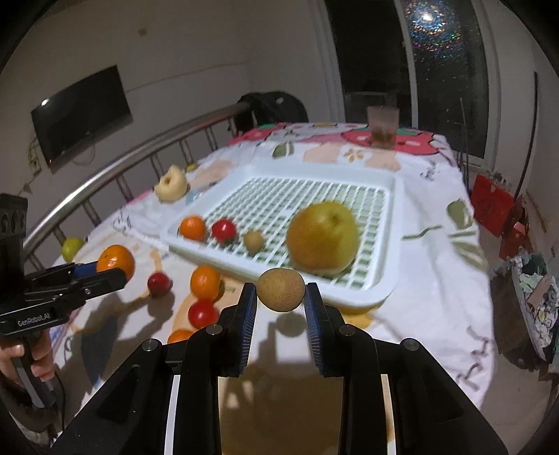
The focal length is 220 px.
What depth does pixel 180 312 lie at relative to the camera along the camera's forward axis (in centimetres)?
21.9

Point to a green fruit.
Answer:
(72, 247)

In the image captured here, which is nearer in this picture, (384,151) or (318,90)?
(384,151)

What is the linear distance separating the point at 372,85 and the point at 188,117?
1.733 metres

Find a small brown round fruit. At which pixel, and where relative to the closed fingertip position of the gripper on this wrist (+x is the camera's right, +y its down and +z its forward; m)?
(280, 289), offset (0.001, -0.007, -0.018)

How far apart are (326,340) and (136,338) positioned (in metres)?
0.236

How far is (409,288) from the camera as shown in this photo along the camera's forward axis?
0.183 m

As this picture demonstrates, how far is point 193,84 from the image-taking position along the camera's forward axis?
1534mm

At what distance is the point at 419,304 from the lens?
0.544 feet

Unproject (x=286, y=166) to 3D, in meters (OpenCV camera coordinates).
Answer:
(0.017, -0.128, 0.398)

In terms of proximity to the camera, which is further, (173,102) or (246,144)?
(173,102)

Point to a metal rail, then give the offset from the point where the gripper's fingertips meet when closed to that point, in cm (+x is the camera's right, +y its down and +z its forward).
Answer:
(115, 168), offset (-51.4, -24.3, 38.7)

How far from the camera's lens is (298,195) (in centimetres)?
34.5

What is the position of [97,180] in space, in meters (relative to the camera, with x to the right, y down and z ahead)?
(-0.556, -0.163, 0.474)

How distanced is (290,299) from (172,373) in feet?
0.231

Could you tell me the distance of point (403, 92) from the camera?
1366 millimetres

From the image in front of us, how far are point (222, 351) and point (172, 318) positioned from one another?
184 millimetres

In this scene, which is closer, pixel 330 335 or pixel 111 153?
pixel 330 335

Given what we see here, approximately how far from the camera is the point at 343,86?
1.687 metres

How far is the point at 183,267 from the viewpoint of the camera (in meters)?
0.279
